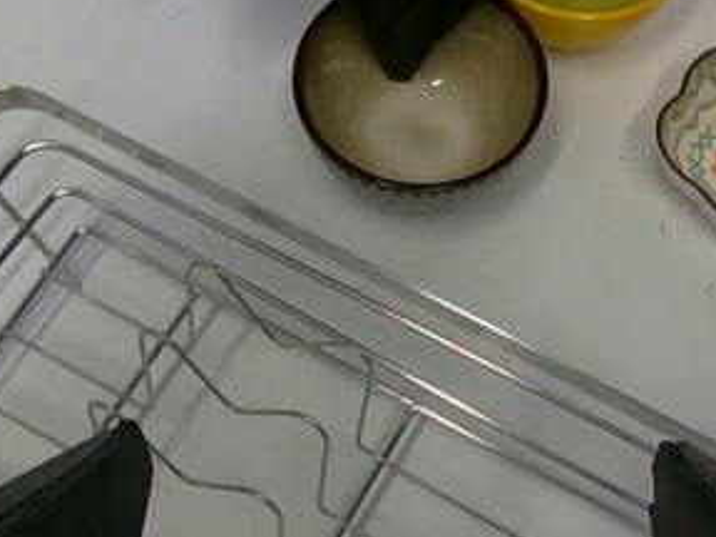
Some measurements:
> Let me know the depth of the spot at [229, 232].
[1] 99.6 cm
[2] 21.4 cm
[3] 46.2 cm
[4] 214.7 cm
3
> Compare the spot at [16, 458] with the spot at [128, 58]: which one is closer to the camera?
[1] the spot at [16, 458]
[2] the spot at [128, 58]
1
> Distance of the spot at [545, 31] from the lens?
[1] 46.9 cm
[2] 209.2 cm
[3] 99.1 cm
1
> What's the depth of the spot at [239, 33] in this frame?
[1] 28.5 cm
[2] 52.1 cm
[3] 95.1 cm
2
> I'd like to know the distance between the spot at [128, 58] and the spot at [545, 31].
[1] 7.3 cm
[2] 36.0 cm
[3] 12.5 cm
[4] 21.2 cm
4
> How far does the camera sit from the spot at [540, 63]?
[1] 126.8 cm
[2] 74.5 cm
[3] 43.7 cm
3
